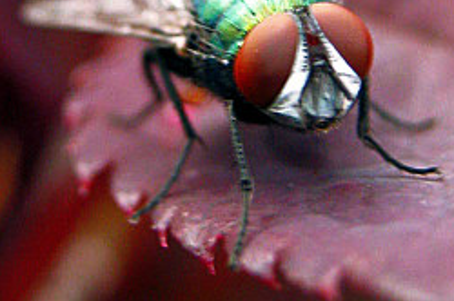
distance from camera to the fly at 240,44? Reply in plain English.
=> It's 42 mm away.
